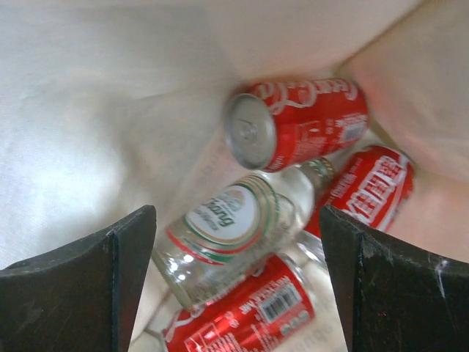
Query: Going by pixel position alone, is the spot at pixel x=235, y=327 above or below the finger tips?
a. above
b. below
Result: b
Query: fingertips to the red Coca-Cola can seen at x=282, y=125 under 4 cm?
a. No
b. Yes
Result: a
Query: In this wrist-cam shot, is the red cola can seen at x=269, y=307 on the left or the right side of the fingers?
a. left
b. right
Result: b
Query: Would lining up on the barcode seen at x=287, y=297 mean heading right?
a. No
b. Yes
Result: b
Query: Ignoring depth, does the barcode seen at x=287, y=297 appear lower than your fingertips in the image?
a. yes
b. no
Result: a
